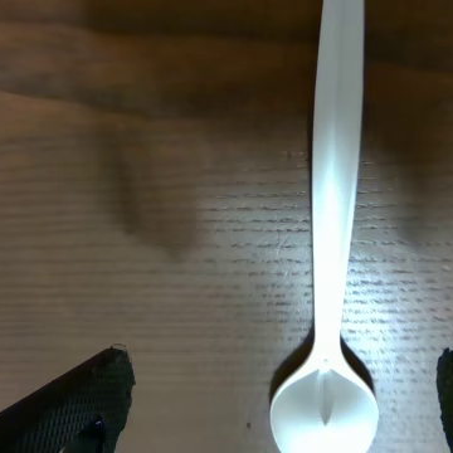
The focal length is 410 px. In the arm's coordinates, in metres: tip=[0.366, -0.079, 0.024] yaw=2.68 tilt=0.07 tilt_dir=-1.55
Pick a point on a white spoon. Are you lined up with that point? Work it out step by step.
White spoon: pixel (322, 403)
Going straight down, the gripper lands at: (280, 293)
Offset right in the picture ≈ 0.014 m
Offset up in the picture ≈ -0.037 m
Picture right, in the arm's axes = (cos(yaw), sin(yaw)) = (cos(2.68), sin(2.68)) = (-0.895, 0.445)
Picture up, in the arm's axes = (-sin(yaw), cos(yaw)) = (-0.445, -0.895)
Move = offset right × picture right + offset up × picture up = 0.014 × (-0.895, 0.445) + (-0.037) × (-0.445, -0.895) = (0.004, 0.039) m
New position = tip + move = (0.366, -0.079) + (0.004, 0.039) = (0.370, -0.040) m
Distance to move = √(0.004² + 0.039²) = 0.039 m
Lined up (within 0.02 m)? 0.039 ≥ 0.02, so no
